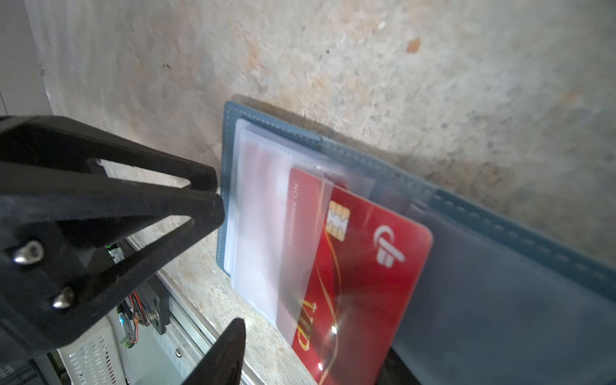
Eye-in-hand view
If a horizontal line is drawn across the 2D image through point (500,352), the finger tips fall above it.
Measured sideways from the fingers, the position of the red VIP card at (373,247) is 2.5 centimeters right.
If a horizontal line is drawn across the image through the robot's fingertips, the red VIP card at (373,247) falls above it.
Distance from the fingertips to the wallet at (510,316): 7.4 centimeters.
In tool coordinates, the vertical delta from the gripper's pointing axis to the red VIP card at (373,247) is 4.7 centimeters up.
